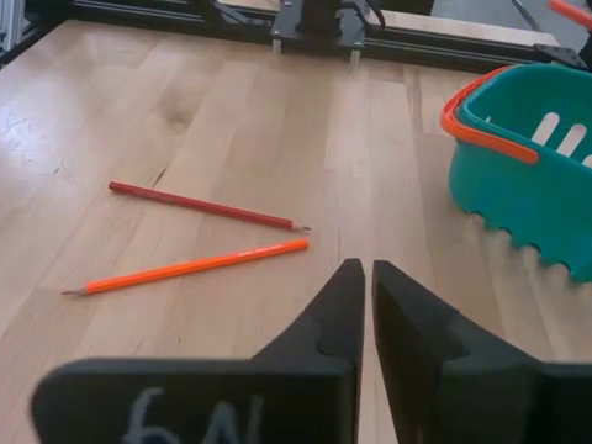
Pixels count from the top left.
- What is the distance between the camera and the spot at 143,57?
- 52.0 centimeters
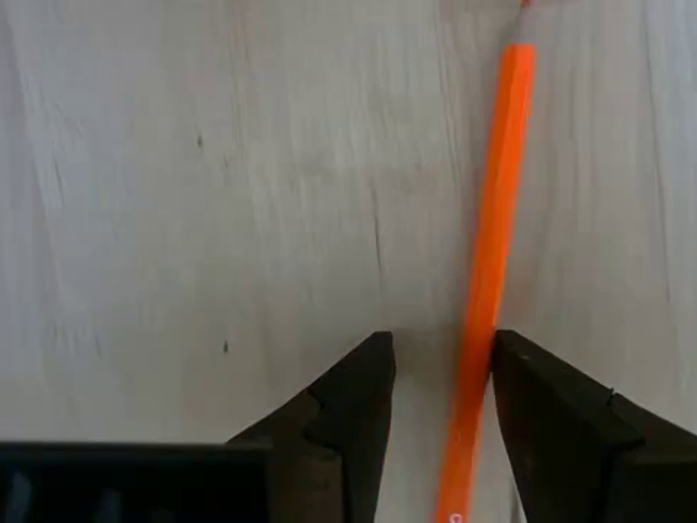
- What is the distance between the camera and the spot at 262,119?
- 9.4 centimeters
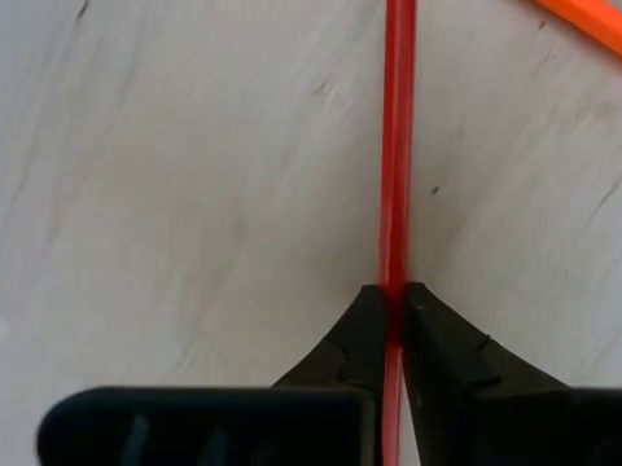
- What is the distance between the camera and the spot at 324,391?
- 3.6 centimeters
